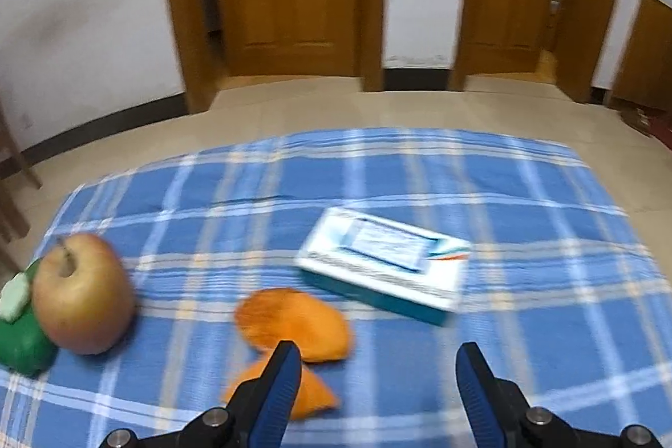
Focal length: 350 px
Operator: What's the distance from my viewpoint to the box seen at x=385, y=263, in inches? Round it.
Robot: It's 8 in away.
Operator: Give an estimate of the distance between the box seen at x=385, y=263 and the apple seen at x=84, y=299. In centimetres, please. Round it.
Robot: Close to 17 cm.
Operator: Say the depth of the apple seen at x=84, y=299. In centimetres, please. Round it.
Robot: I'd estimate 13 cm.
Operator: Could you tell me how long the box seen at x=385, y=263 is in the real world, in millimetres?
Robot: 91 mm, roughly.
